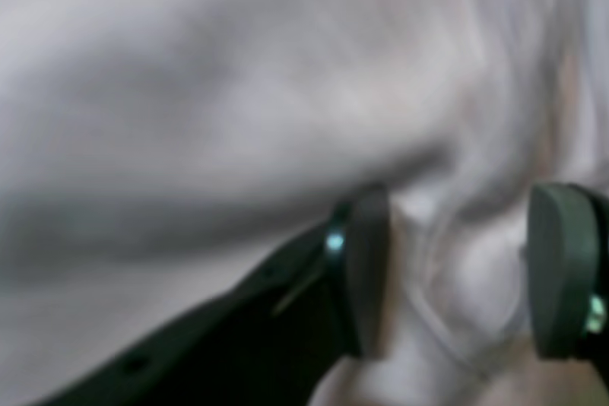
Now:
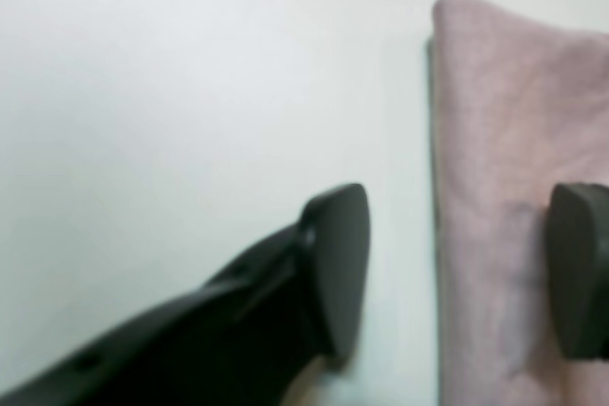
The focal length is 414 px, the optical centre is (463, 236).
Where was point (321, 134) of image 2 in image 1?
out of view
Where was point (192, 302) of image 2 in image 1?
on the gripper
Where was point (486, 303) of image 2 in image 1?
moved
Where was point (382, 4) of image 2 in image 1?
out of view
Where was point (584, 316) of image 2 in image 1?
on the gripper
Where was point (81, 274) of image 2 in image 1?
out of view
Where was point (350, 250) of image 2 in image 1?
on the gripper
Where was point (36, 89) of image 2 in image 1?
out of view
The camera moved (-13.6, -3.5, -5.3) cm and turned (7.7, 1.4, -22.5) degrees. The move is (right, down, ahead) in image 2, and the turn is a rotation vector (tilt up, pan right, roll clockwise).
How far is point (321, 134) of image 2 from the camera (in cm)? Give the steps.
In image 1: out of view, so can't triangulate
Estimated depth ≈ 12.2 cm
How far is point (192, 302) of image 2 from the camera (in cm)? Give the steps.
In image 1: it moves with the camera, so can't triangulate
Estimated depth ≈ 6.3 cm
